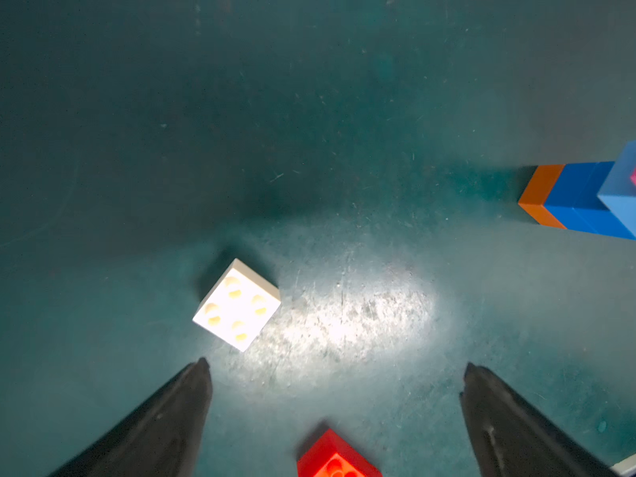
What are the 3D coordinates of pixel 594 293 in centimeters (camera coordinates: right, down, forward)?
(24.0, 4.5, 21.3)

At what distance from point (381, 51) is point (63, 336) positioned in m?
0.223

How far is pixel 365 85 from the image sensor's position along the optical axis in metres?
0.152

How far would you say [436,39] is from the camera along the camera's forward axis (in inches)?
6.06

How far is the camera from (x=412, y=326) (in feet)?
0.608

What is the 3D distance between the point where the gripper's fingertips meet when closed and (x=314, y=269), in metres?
0.077

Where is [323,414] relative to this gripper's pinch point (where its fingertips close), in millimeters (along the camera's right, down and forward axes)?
(-3, 64, 88)

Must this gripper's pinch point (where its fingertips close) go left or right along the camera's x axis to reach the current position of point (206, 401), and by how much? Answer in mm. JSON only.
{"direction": "left", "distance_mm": 47}

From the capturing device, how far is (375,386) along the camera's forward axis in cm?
18.8

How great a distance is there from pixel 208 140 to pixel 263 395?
14.6 centimetres

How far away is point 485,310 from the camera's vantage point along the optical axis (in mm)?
195

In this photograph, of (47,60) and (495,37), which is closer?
(47,60)

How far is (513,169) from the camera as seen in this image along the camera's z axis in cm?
17.9

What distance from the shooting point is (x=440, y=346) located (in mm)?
192

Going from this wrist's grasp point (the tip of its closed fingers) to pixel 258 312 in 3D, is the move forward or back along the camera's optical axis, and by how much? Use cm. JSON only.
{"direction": "forward", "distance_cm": 4.6}

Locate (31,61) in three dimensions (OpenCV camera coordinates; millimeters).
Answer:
(-126, -73, 126)

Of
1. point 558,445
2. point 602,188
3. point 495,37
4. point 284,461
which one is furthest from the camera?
point 284,461

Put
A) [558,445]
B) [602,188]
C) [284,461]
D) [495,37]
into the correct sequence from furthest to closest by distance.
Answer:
1. [284,461]
2. [495,37]
3. [602,188]
4. [558,445]

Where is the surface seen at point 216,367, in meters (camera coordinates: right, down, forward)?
(-0.060, 0.071, 0.166)

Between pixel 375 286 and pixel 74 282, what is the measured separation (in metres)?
0.164

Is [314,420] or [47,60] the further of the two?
[314,420]

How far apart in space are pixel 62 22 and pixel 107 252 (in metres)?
0.098

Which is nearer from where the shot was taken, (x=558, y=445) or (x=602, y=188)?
(x=558, y=445)

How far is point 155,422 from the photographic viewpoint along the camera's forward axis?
0.242ft

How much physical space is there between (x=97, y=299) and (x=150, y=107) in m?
0.096

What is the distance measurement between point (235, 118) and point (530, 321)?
10.05 inches

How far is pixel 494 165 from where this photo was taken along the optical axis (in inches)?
6.90
